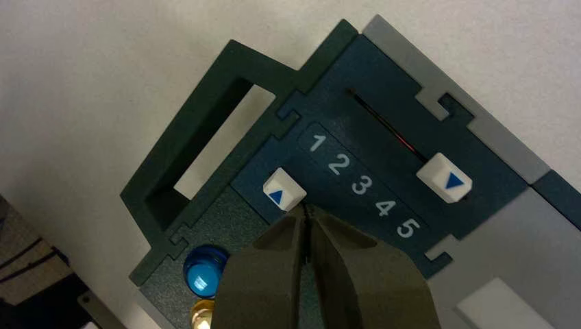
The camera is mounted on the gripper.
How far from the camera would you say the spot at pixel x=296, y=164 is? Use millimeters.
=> 146 mm from the camera.
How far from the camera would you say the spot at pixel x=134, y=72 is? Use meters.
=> It's roughly 0.257 m from the lens.
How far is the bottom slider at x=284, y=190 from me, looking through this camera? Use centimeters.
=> 14.0 cm, roughly.
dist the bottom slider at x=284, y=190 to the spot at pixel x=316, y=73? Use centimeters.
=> Roughly 5.7 cm in a straight line.
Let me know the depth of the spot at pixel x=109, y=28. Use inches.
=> Around 10.1 in.
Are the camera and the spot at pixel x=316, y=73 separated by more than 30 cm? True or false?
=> false
